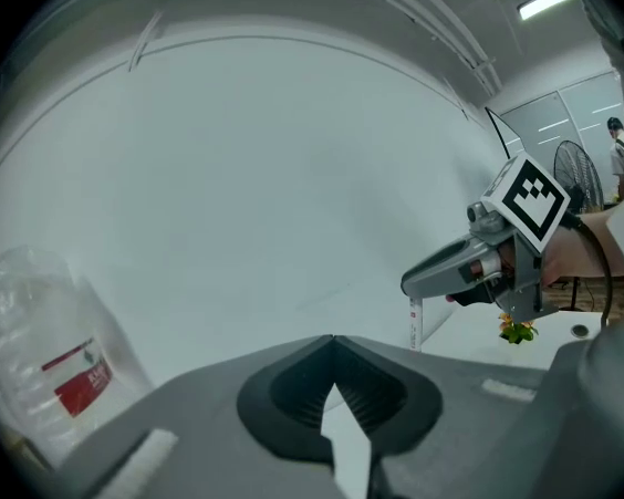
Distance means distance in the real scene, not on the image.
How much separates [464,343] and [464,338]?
26mm

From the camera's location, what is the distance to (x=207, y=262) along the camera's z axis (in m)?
0.337

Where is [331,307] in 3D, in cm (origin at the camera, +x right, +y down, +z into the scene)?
(4.9, 15.0, 41.8)

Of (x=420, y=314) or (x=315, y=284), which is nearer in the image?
(x=420, y=314)

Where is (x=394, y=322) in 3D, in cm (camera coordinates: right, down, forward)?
(26.4, 24.0, 47.6)

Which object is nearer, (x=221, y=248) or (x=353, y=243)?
(x=221, y=248)

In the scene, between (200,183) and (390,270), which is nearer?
(200,183)

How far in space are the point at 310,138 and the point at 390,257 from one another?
0.433 metres

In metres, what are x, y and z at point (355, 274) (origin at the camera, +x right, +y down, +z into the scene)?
(0.120, 0.071, 0.447)

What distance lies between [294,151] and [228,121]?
202 mm

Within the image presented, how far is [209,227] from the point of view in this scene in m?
0.344

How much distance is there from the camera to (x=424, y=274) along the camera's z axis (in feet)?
0.483

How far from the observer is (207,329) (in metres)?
0.323

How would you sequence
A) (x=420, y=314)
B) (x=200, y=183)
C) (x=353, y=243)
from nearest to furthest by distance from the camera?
(x=420, y=314) < (x=200, y=183) < (x=353, y=243)

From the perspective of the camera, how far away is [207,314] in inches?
12.84

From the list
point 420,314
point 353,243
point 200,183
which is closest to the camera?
point 420,314

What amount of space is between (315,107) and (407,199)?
0.450 m

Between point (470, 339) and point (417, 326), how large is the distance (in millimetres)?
481

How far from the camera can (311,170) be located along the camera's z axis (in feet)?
1.411

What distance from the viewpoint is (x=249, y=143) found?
1.255ft

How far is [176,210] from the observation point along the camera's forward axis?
0.321 metres

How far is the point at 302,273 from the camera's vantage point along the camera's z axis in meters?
0.403

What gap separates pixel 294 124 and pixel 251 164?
0.186 meters
